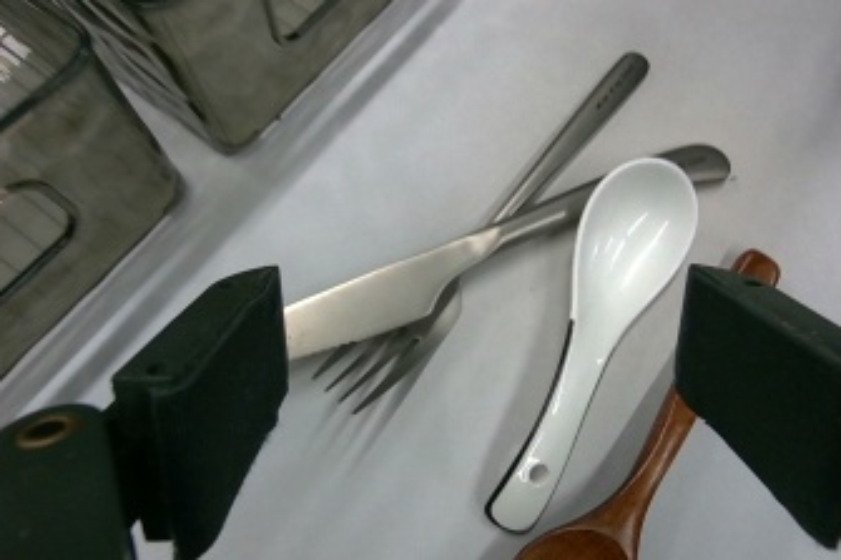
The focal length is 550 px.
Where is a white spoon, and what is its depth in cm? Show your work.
Pixel: (641, 214)
Edge pixels: (516, 530), (664, 161)
Span in the image = √((664 - 516)² + (530 - 161)²) = 398 px
Real span ≈ 13.4 cm
Distance = focal length · real span / span in the image = 550 · 13.4 / 398 = 18.5 cm
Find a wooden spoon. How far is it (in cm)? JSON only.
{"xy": [601, 536], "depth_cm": 16.5}
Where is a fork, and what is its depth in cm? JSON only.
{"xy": [407, 345], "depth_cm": 18.8}
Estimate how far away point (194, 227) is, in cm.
19.8
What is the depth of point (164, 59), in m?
0.158
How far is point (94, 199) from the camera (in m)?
0.160
